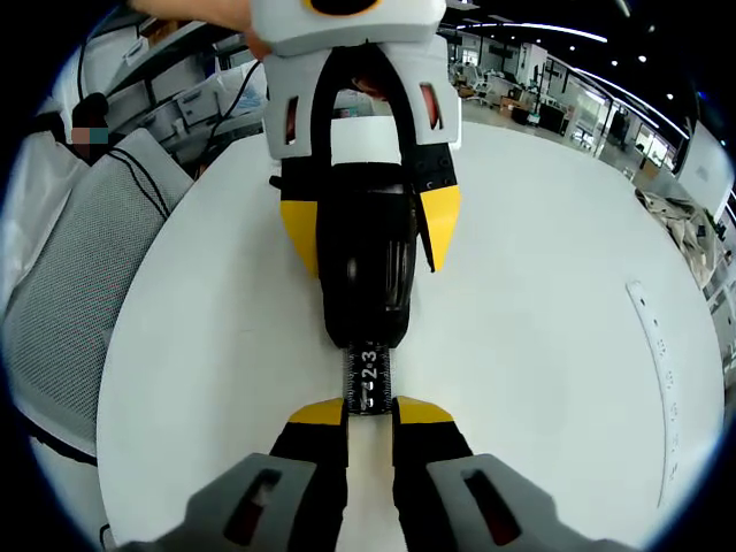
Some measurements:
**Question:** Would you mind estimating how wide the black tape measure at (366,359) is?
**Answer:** A grasp on the black tape measure at (366,359) requires a jaw opening of about 23mm.

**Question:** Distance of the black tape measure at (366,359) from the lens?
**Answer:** From where the picture was taken, the black tape measure at (366,359) is about 118mm away.

